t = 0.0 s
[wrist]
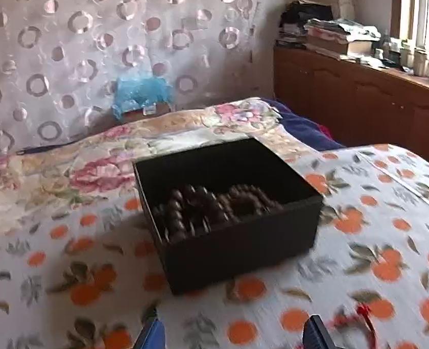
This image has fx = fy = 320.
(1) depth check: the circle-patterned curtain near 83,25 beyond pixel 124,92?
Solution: No
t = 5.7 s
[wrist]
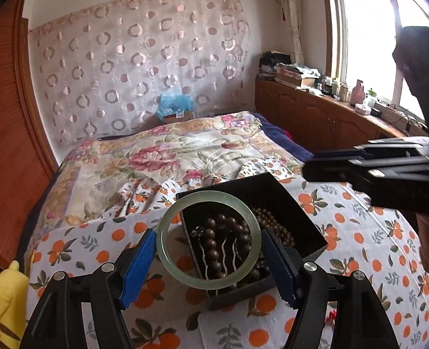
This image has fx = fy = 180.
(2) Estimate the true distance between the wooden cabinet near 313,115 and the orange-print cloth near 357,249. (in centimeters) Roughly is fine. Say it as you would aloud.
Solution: One hundred forty-six centimetres
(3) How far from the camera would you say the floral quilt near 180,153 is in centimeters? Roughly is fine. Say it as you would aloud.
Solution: Ninety-six centimetres
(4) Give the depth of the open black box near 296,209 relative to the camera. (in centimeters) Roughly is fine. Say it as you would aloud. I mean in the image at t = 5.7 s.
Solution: Nineteen centimetres
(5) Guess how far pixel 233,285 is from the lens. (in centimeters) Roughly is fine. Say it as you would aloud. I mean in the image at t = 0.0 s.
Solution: Twenty-three centimetres
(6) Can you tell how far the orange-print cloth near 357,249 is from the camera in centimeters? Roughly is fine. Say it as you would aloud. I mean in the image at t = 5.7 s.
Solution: Nineteen centimetres
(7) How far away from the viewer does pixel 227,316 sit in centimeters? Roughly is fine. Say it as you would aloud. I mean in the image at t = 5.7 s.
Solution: Fourteen centimetres
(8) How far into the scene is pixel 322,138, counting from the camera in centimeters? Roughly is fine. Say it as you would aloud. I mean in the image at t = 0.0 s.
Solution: One hundred twenty centimetres
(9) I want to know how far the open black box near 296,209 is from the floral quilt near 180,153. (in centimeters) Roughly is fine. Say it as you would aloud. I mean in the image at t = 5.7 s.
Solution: Eighty-three centimetres
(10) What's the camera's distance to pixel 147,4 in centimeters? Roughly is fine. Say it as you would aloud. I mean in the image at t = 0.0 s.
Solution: One hundred seventy-seven centimetres
